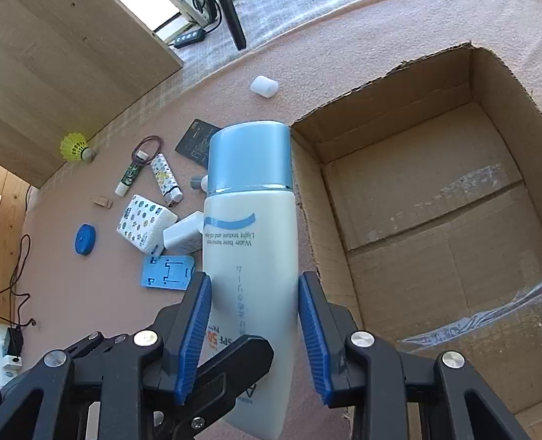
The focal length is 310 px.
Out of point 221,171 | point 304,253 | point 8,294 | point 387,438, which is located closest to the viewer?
point 387,438

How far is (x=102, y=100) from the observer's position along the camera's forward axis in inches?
18.27

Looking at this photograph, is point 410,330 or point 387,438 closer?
point 387,438

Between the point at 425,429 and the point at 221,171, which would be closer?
the point at 425,429

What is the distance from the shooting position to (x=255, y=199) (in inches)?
4.52

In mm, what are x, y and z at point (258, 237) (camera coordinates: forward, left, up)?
(114, 5, -7)

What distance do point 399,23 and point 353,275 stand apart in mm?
266

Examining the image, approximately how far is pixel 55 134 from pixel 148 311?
0.457 meters

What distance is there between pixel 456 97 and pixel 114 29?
453 mm

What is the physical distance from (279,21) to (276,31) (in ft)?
0.077

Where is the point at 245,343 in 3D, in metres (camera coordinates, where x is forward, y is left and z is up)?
(0.101, 0.008, -0.043)

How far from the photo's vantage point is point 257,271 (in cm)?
11.3

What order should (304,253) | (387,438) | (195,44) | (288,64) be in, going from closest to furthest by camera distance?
1. (387,438)
2. (304,253)
3. (288,64)
4. (195,44)

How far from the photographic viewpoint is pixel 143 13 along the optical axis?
44.5cm

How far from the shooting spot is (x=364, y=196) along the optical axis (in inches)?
9.26

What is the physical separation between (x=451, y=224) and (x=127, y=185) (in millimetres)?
393

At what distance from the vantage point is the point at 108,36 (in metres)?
0.359

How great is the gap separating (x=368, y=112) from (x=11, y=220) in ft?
2.920

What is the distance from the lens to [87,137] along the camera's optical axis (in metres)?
0.532

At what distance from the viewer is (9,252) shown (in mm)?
597

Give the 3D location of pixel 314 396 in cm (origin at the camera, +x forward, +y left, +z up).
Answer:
(21.4, -3.6, -14.0)

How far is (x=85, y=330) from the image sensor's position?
1.248 ft
